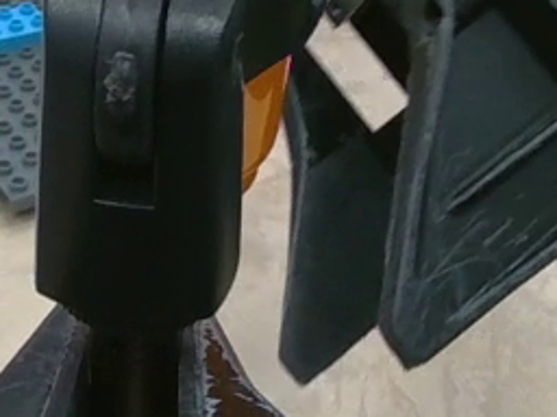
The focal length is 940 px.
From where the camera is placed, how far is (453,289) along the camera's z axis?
8.68 inches

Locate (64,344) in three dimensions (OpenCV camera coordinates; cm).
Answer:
(-2.8, 1.8, 12.0)

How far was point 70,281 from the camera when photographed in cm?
9.7

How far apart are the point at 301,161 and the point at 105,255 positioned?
0.720 ft

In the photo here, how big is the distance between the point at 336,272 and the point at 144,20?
8.80 inches

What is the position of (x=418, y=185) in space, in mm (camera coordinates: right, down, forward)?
(32, -5, 221)

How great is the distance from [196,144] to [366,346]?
385mm

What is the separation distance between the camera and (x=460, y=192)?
0.225 metres

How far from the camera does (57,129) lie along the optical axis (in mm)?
89

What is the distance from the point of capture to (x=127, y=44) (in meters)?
0.083

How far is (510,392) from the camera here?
0.459m

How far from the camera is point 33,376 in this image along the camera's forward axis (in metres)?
0.109

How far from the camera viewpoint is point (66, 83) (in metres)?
0.086

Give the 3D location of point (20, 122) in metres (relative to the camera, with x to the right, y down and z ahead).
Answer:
(-0.145, -0.048, 0.511)

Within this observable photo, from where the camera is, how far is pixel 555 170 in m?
0.231
